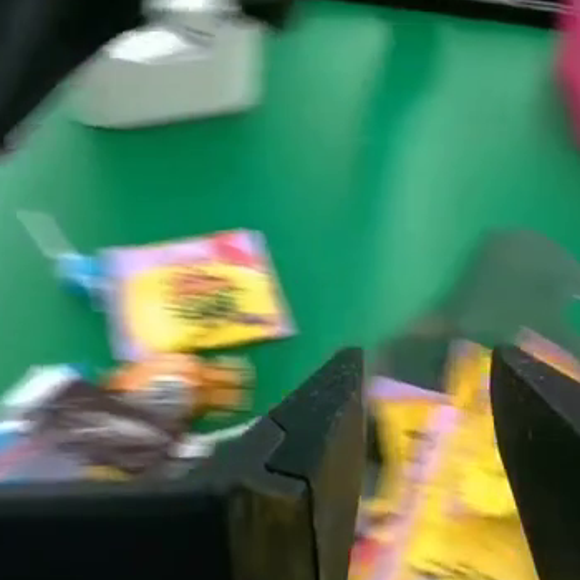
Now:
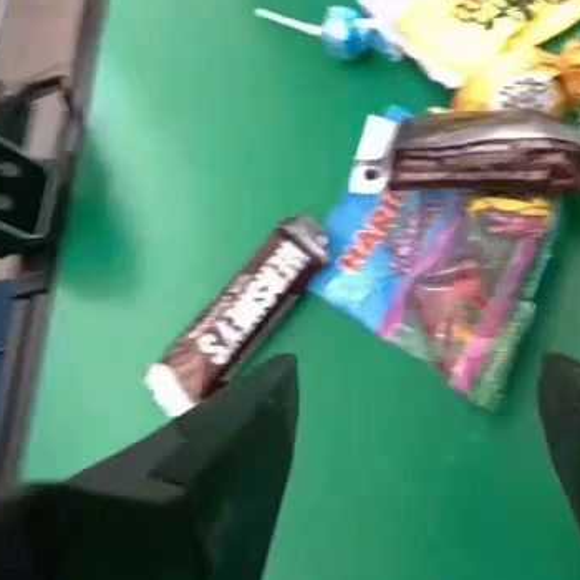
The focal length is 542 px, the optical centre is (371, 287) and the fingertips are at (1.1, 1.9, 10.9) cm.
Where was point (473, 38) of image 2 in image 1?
[167, 324]
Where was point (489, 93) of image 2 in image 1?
[143, 381]
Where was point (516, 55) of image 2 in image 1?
[178, 360]
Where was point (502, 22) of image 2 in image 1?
[195, 323]
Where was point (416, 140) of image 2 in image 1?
[64, 408]
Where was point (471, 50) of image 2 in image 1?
[161, 333]
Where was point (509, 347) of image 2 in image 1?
out of view
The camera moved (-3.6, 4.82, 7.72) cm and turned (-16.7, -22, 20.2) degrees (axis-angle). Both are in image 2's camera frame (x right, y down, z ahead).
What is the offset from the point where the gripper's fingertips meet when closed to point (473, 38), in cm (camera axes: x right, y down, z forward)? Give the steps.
Match in image 1: (167, 324)
Lens distortion: small
Without the rotation = (167, 324) rotated by (16.7, 22, -20.2) degrees = (377, 198)
Parallax in y = 198 - 38 = 160 px
Pixels from centre = 198 - 287 = -89 px
Depth = (focal length * move down - pixels from centre * move ahead) / parallax = (542 * 4.82 - (-89) * 7.72) / 160 = (2612.44 - (-687.08)) / 160 = 3299.52 / 160 = 20.6 cm
Right of the camera = (x - centre x) * depth / focal length = (473 - 371) * 20.6 / 542 = 3.9 cm
Down from the camera = (y - centre y) * depth / focal length = (38 - 287) * 20.6 / 542 = -9.5 cm
Offset = (right, down, depth) - fingertips = (3.9, -9.5, 20.6) - (1.1, 1.9, 10.9) = (2.8, -11.4, 9.7) cm
If I closed now, would that point be between the fingertips? no
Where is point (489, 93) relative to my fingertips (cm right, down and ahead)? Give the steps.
Match in image 1: (143, 381)
Lens distortion: small
Without the rotation = (143, 381) rotated by (16.7, 22, -20.2) degrees = (378, 254)
Parallax in y = 254 - 93 = 161 px
Pixels from centre = 254 - 287 = -33 px
Depth = (focal length * move down - pixels from centre * move ahead) / parallax = (542 * 4.82 - (-33) * 7.72) / 161 = (2612.44 - (-254.76)) / 161 = 2867.2 / 161 = 17.8 cm
Right of the camera = (x - centre x) * depth / focal length = (489 - 371) * 17.8 / 542 = 3.9 cm
Down from the camera = (y - centre y) * depth / focal length = (93 - 287) * 17.8 / 542 = -6.4 cm
Offset = (right, down, depth) - fingertips = (3.9, -6.4, 17.8) - (1.1, 1.9, 10.9) = (2.8, -8.3, 6.9) cm
If I closed now, would that point be between the fingertips? no
